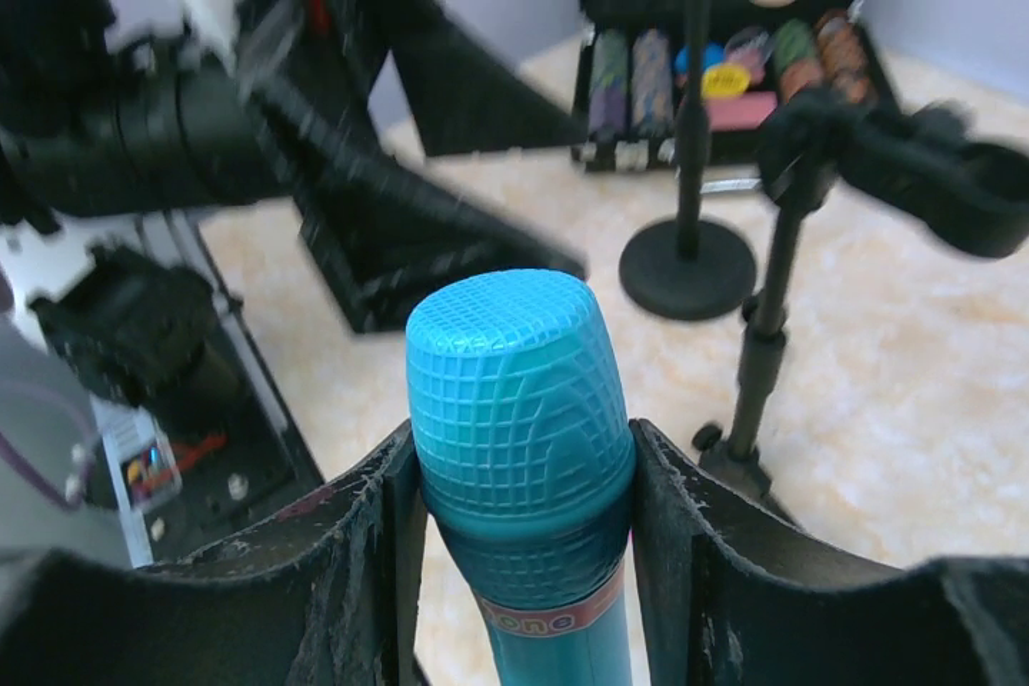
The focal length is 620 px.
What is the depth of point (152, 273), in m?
0.38
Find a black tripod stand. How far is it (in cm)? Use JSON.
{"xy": [971, 186], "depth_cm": 16.2}
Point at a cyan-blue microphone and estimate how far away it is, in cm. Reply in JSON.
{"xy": [516, 396], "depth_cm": 10.2}
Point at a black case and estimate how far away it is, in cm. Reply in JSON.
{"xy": [639, 153], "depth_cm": 56.4}
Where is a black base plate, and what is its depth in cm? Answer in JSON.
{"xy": [685, 289], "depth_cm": 47.7}
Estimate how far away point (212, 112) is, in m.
0.21
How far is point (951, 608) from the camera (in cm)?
3.7
